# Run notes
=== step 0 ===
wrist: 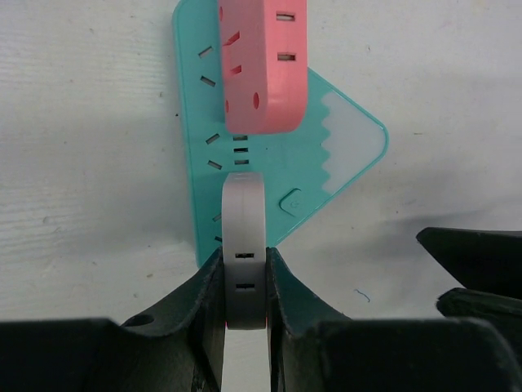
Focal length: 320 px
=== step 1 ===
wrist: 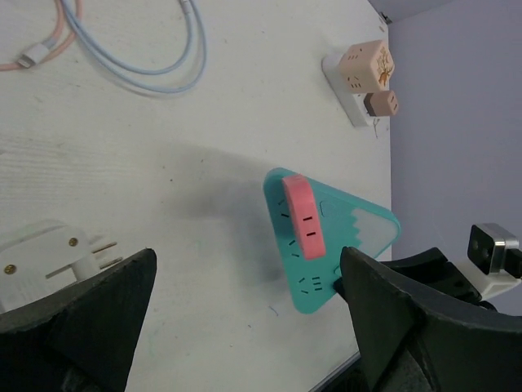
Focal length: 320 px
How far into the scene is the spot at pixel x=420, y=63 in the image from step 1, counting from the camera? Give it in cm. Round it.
76
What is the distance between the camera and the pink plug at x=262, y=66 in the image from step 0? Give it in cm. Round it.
11
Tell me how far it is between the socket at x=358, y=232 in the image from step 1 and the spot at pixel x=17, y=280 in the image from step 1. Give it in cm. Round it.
25
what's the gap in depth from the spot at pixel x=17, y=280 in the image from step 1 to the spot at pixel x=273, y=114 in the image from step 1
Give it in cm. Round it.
22
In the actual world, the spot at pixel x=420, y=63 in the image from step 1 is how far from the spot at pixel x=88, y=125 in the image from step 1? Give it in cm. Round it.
78
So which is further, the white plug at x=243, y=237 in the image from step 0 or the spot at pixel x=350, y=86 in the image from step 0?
spot at pixel x=350, y=86 in the image from step 0
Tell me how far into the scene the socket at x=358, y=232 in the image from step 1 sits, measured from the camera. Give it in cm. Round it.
29
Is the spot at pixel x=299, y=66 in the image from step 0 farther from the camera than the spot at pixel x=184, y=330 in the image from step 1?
no
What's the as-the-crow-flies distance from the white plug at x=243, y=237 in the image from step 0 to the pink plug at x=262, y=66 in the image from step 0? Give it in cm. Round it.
6
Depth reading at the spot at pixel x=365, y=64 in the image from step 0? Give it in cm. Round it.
22
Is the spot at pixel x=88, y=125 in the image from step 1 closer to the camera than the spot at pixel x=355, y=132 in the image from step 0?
no
